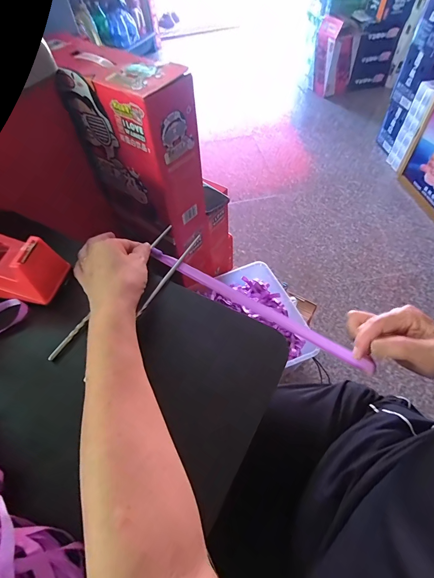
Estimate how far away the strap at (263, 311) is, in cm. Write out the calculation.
Edge pixels: (152, 251), (374, 370)
Physical size ≈ 29.4 cm
Size in pixels = √((374 − 152)² + (370 − 251)²) = 252 px
Focal length ≈ 300 px
Depth = focal length × physical size ÷ size in pixels = 300 × 29.4 ÷ 252 = 35.0 cm
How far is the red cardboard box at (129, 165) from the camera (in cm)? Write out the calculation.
Edge pixels: (48, 37), (209, 270)
Physical size ≈ 56.6 cm
Size in pixels = √((209 − 48)² + (270 − 37)²) = 283 px
Depth = focal length × physical size ÷ size in pixels = 300 × 56.6 ÷ 283 = 60.0 cm
